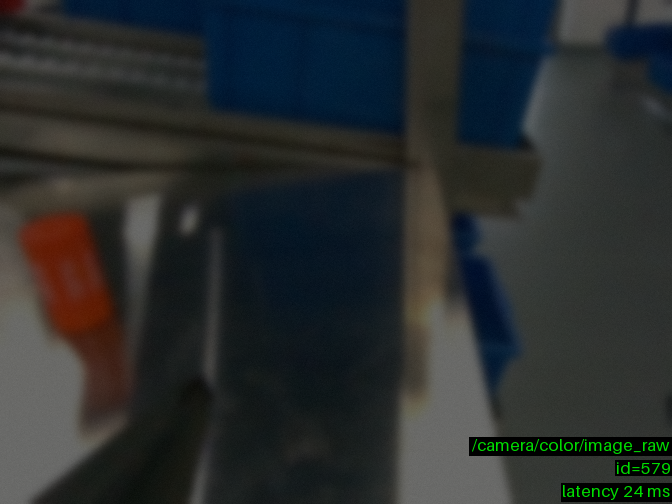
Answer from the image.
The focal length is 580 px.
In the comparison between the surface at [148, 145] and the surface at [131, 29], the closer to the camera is the surface at [148, 145].
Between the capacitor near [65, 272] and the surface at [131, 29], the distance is 91.3 centimeters.
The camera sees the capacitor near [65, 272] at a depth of 44.3 centimeters.
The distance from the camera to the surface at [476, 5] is 73.2 centimeters.
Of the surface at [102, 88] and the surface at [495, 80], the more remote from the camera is the surface at [102, 88].
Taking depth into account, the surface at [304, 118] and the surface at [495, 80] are 27.3 centimeters apart.
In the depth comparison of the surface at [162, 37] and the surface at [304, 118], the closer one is the surface at [304, 118].
